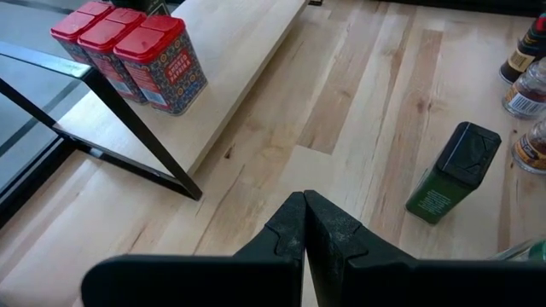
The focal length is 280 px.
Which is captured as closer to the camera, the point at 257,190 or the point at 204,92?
the point at 257,190

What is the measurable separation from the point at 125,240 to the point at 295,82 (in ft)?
0.934

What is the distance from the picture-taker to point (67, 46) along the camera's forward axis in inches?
11.56

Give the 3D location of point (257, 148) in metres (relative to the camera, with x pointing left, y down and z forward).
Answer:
(0.021, -0.008, 0.332)

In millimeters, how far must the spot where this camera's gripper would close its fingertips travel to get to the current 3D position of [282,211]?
26

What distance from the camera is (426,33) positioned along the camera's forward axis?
1.348ft

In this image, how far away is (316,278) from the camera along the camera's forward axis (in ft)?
0.277

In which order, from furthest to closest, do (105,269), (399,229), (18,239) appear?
(18,239)
(399,229)
(105,269)

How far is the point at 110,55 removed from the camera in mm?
270

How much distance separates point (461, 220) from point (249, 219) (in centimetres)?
20.5

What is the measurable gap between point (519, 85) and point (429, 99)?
0.087 metres

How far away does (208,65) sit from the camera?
0.356 metres

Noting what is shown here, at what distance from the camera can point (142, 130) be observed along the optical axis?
198mm

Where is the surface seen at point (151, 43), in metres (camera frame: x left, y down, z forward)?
(0.115, -0.105, 0.255)

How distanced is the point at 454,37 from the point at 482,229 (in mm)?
290

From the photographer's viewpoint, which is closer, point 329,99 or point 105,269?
point 105,269

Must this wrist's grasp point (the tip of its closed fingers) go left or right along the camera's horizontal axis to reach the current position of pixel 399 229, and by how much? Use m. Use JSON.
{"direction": "right", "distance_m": 0.109}

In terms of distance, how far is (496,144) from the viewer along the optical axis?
20.9cm

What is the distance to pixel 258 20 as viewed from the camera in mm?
398

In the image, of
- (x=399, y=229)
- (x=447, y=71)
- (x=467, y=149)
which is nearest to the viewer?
(x=467, y=149)

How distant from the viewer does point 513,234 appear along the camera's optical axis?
0.249 metres

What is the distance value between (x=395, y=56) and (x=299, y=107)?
0.534 ft

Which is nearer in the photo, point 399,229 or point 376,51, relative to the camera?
point 399,229

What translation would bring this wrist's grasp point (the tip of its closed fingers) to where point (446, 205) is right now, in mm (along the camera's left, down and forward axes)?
(-132, 22, 117)

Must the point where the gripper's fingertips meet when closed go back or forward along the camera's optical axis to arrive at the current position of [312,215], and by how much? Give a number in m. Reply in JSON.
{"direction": "back", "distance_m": 0.026}

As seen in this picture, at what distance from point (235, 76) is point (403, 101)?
0.698 ft

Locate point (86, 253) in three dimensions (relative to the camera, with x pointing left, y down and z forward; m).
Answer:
(0.196, 0.102, 0.285)
